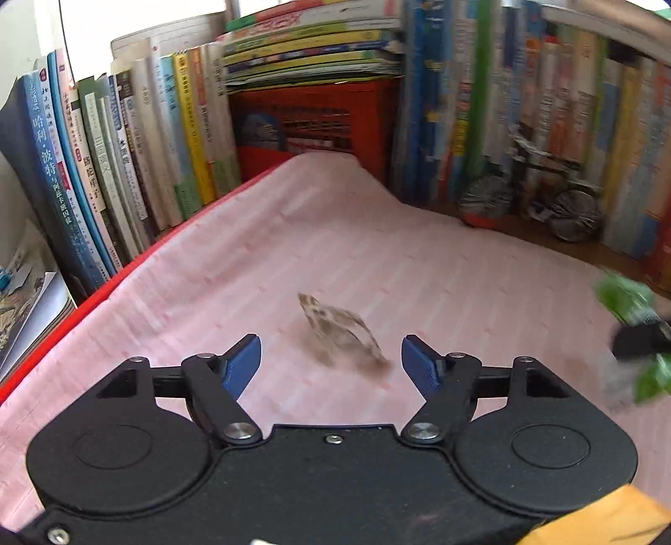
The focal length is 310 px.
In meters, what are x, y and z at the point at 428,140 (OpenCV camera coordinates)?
(0.100, -0.132, 0.303)

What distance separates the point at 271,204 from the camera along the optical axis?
0.995 ft

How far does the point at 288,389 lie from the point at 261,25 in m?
0.413

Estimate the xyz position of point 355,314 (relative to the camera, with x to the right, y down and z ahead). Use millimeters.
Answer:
(17, 38, 236)

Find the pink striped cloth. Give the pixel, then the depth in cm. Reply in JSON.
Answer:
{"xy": [377, 251], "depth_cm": 28.9}

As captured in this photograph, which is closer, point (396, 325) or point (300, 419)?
point (300, 419)

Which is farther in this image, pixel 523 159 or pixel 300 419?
pixel 523 159

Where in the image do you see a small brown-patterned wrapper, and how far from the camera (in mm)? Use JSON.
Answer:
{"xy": [342, 330], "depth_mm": 224}

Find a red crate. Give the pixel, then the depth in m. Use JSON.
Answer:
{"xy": [310, 122], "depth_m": 0.350}

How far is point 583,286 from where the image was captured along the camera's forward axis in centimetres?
22.8

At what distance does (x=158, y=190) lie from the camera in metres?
0.339

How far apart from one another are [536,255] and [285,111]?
1.094ft

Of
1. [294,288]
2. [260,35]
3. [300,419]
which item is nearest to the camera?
[300,419]

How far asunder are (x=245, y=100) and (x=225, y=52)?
0.292ft

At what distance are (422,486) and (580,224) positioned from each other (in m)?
0.350

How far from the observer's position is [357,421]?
0.172 m

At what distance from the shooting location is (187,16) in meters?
0.404

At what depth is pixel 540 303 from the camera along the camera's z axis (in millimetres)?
221

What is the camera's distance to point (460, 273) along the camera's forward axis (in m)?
0.257

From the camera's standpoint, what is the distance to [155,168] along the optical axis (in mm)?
322
